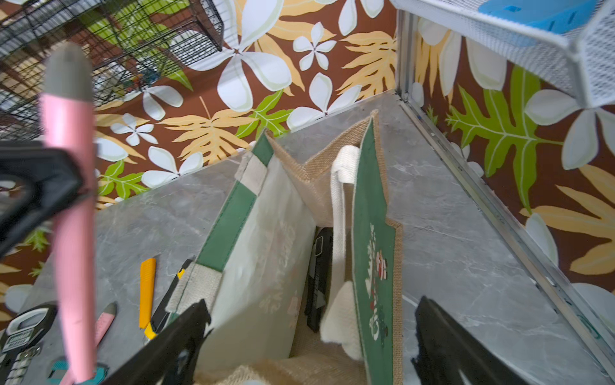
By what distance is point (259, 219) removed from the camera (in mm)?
259

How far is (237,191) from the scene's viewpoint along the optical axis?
8.98 inches

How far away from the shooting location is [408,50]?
0.520 meters

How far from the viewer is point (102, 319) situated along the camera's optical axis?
1.504 feet

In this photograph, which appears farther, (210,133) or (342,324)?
(210,133)

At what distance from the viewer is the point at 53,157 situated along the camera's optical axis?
79 mm

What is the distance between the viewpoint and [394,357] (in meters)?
0.293

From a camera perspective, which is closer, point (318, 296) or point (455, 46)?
point (318, 296)

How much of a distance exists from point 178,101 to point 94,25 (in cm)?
17.4

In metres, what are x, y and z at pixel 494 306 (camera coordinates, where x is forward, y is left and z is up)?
(0.294, -0.257, -0.146)

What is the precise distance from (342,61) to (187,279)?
0.553m

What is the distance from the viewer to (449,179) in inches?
16.02

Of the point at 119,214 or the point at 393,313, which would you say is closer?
the point at 393,313

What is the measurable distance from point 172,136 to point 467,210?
2.340ft

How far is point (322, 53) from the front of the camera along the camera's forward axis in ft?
1.702

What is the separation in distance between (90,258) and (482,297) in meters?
0.416

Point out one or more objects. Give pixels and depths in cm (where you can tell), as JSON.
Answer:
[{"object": "green printed panel", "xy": [375, 233]}, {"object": "black knife", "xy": [319, 273], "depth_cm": 36.7}, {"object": "white handle", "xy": [340, 213], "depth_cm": 17.1}]

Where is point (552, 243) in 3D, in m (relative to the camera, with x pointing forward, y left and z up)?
(0.324, -0.372, -0.071)
